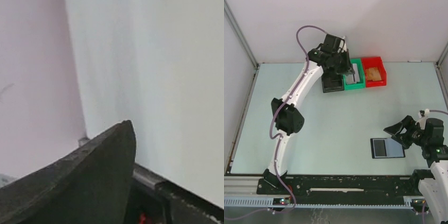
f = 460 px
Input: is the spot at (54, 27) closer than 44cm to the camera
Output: No
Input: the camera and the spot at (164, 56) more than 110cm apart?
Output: No
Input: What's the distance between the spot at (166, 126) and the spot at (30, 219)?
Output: 47.0cm
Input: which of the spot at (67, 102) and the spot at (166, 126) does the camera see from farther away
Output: The spot at (67, 102)
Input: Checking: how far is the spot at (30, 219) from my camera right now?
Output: 8.4cm
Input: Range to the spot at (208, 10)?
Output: 40.2cm
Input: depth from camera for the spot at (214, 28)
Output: 39.7cm
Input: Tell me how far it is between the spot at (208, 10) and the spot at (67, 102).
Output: 57.2cm
